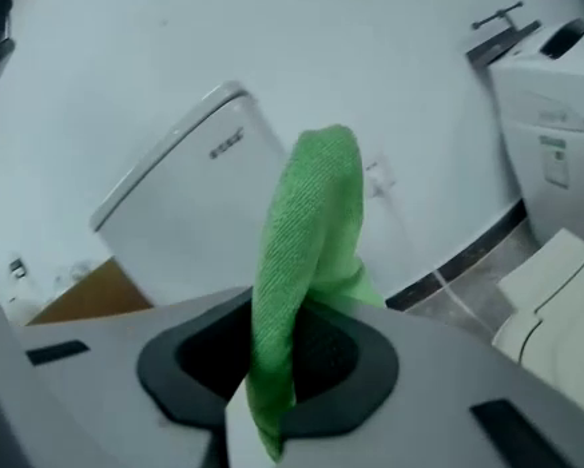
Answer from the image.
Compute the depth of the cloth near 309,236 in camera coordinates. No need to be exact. about 9 cm
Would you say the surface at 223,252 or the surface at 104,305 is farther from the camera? the surface at 104,305
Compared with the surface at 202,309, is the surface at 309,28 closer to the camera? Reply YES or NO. NO
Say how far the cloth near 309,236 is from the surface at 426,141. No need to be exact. about 47 cm
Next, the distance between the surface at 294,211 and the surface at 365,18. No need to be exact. about 49 cm
